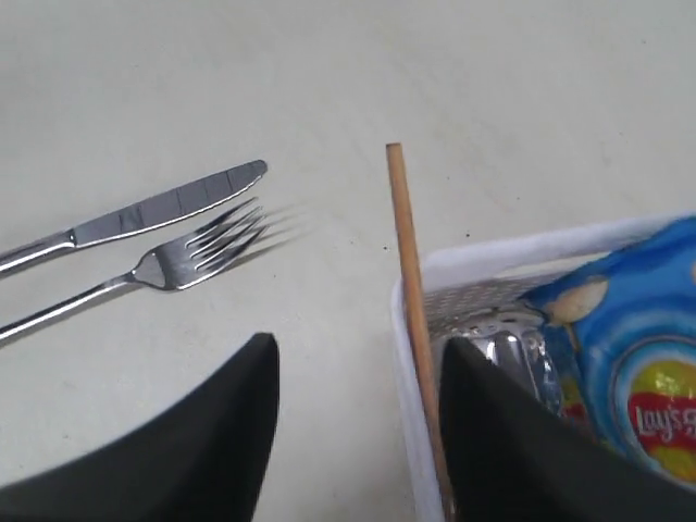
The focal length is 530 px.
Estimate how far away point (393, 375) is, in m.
0.251
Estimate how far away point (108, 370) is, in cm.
25.0
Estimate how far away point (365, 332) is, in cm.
25.7
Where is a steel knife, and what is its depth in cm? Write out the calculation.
Pixel: (191, 198)
Edges: (128, 206), (138, 233)
Span in pixels = √((138 - 128)² + (233 - 206)²) = 29 px
True span ≈ 1.5 cm
Distance from the camera = focal length × true span / span in pixels = 530 × 1.5 / 29 = 27.4 cm
